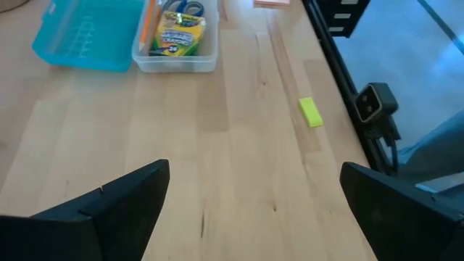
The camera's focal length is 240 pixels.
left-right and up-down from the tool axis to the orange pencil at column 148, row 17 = 6.2 in left, 4.1 in up
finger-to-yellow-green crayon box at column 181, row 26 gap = 13.9 in
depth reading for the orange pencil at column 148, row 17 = 15.7 in
